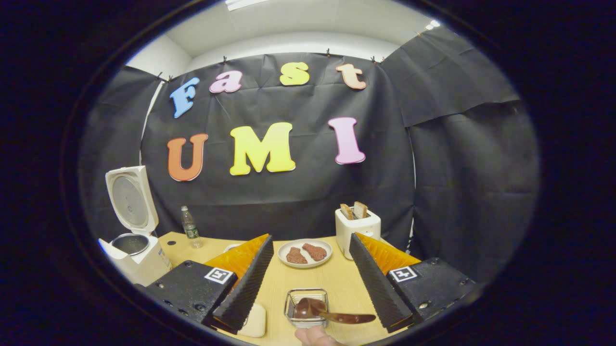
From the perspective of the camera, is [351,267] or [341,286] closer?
[341,286]

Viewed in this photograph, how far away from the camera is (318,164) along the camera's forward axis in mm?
798

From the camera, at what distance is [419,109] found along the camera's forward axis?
0.688m

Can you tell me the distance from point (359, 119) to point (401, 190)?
1.796 ft

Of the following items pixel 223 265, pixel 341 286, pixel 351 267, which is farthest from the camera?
pixel 351 267

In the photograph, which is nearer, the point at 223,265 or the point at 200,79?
the point at 223,265

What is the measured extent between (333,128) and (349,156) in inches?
7.87

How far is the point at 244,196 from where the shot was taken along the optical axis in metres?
0.750

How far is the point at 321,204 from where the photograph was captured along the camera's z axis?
2.579 feet

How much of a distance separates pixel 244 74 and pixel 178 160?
0.787 meters

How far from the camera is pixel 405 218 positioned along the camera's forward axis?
82.8cm

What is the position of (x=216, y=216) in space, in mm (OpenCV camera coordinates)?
(-506, 254, 714)

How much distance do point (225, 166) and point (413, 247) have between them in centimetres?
134.5

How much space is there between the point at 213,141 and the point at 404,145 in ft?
3.800

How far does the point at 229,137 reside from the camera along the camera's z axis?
0.768 meters

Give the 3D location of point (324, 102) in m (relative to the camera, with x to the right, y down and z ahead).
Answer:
(0.094, -0.504, 0.834)

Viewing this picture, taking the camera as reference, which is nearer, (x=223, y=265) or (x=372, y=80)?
(x=223, y=265)

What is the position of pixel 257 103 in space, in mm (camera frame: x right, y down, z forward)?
(-312, -497, 802)

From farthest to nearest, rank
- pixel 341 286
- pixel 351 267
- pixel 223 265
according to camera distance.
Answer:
1. pixel 351 267
2. pixel 341 286
3. pixel 223 265

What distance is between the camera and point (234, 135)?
2.544ft

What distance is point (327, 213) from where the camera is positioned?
30.97 inches

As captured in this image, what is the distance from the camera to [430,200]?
691mm

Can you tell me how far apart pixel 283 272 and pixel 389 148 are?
34.95 inches
